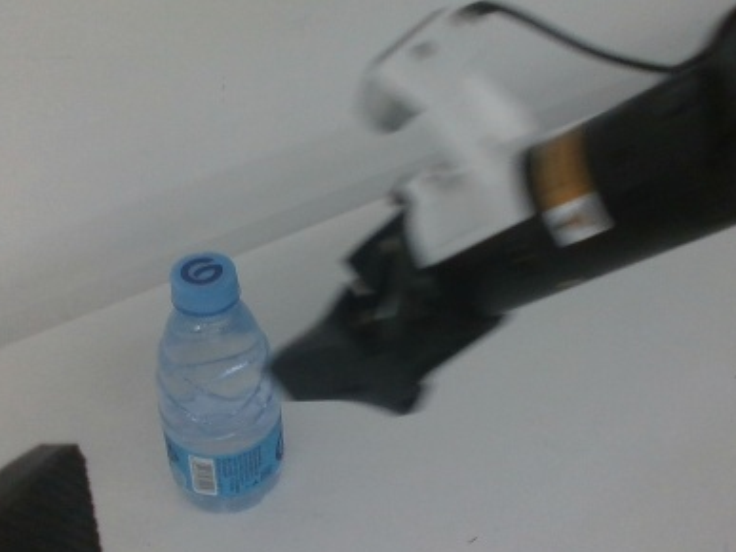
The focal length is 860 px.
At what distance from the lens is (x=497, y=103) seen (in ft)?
1.062

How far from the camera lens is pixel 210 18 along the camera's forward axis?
0.608 metres

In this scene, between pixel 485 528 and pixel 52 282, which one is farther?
pixel 52 282

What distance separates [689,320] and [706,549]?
18.6 cm

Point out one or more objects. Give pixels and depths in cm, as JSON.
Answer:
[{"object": "bottle", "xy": [221, 410], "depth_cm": 45.0}]

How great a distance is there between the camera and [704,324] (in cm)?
61.8

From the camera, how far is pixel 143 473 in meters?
0.535

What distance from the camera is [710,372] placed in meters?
0.584

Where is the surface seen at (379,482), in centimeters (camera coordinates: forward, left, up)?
(52.7, -0.7, -12.7)

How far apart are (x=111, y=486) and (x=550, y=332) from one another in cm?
31.2

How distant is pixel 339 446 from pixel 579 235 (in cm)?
29.3

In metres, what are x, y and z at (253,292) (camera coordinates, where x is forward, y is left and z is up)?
(0.647, 0.085, -0.012)

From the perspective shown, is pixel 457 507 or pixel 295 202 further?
pixel 295 202

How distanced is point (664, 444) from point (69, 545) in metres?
0.491

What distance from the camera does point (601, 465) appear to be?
0.532m

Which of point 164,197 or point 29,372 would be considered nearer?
point 29,372

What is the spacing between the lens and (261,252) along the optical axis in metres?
0.680

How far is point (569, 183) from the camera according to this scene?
11.56 inches
